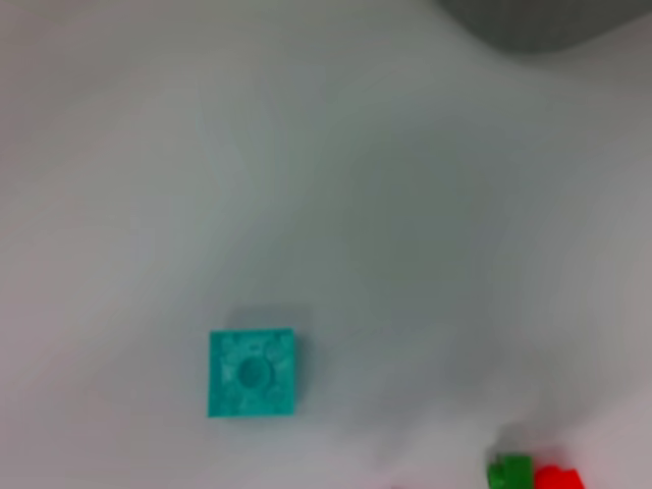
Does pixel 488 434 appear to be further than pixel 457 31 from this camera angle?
No

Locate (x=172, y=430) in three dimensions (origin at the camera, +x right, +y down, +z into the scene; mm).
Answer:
(-61, 71, 239)

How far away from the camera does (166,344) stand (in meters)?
0.247

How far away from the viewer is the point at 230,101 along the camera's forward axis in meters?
0.271

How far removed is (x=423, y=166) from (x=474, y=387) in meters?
0.092

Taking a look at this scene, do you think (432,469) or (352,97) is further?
(352,97)

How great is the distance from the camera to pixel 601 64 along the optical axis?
0.265 metres

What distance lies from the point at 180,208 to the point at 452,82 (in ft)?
0.421

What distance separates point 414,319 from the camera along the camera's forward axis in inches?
9.59

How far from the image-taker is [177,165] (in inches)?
10.46

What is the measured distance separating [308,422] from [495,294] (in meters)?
0.088

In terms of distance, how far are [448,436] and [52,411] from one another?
0.153 meters

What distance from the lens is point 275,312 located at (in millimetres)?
247

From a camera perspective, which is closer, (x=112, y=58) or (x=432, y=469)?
(x=432, y=469)

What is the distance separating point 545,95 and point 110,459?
0.229 meters

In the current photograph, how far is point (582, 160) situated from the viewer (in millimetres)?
256

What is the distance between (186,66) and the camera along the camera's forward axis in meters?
0.277

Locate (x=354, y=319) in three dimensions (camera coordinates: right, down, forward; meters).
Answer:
(0.009, 0.029, 0.245)

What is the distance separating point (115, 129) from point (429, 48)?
142 millimetres

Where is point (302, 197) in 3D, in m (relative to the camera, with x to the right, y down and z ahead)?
(-0.013, -0.021, 0.258)

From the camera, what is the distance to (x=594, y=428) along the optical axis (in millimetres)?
231
